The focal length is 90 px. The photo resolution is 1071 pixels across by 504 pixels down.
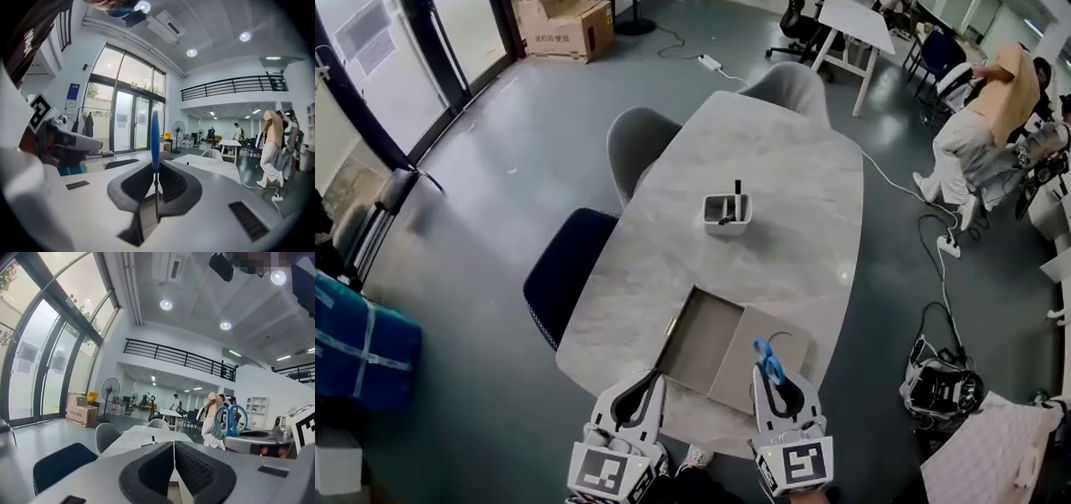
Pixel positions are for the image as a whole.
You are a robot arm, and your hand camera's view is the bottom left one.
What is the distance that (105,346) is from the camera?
310.8cm

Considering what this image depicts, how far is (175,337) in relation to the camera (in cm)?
435.3

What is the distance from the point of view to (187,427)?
358.1cm

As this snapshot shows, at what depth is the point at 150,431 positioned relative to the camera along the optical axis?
0.888 metres

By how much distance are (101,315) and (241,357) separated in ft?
23.684

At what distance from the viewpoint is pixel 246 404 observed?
8.912ft

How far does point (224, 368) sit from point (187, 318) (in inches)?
125.95

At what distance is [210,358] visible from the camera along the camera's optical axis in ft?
13.643

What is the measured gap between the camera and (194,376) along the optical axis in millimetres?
3907

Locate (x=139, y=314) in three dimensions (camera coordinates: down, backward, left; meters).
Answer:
(-2.809, -3.929, 0.865)

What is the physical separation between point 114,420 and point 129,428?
734 millimetres

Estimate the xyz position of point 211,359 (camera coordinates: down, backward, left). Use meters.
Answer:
(-0.945, -4.130, -2.568)

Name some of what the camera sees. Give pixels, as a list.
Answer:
- scissors (229, 418)

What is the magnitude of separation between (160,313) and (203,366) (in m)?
3.423

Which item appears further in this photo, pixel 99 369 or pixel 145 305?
pixel 145 305

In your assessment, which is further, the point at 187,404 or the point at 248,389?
the point at 187,404

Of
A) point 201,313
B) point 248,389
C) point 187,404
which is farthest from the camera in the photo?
point 187,404

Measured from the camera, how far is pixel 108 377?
140.81 inches
